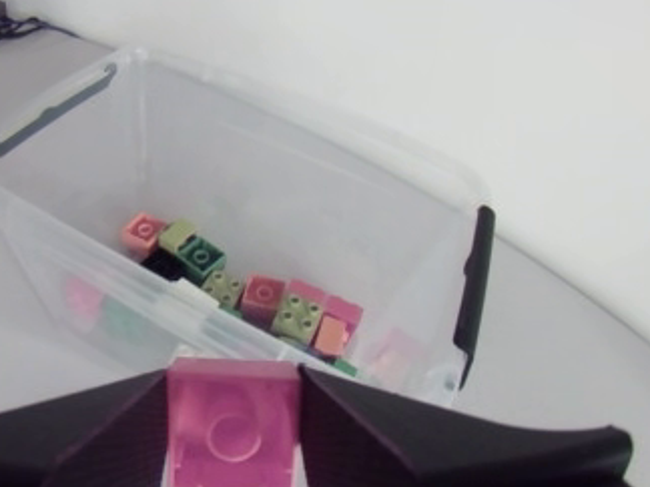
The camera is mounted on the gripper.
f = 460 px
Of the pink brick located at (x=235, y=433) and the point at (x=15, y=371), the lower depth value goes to the pink brick located at (x=235, y=433).
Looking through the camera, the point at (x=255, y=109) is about 30.7cm away.
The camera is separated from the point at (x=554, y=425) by 38.1cm.
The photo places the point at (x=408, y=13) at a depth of 45.1cm.
